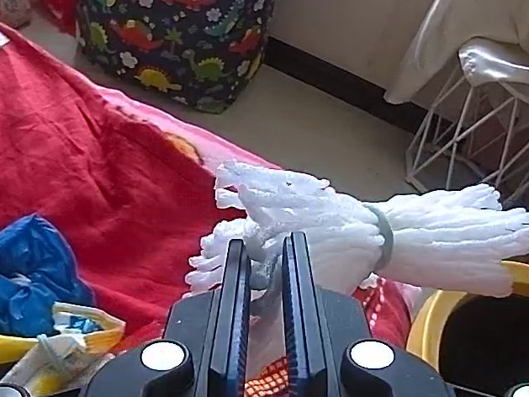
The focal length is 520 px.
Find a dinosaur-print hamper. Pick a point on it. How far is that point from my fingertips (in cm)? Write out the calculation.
Where the fingertips would meet: pixel (259, 269), depth: about 13.1 cm
Dinosaur-print hamper: pixel (169, 22), depth: about 115.9 cm
Ahead = object depth - fingertip depth = 115.9 - 13.1 = 102.8 cm
Right of the fingertips: about -20.9 cm
Down from the fingertips: about -29.1 cm
Distance = sqrt(ahead^2 + right^2 + down^2) = sqrt(102.8^2 + (-20.9)^2 + (-29.1)^2) = 108.9 cm
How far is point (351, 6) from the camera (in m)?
1.466
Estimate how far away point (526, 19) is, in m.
1.193
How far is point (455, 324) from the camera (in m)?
0.361
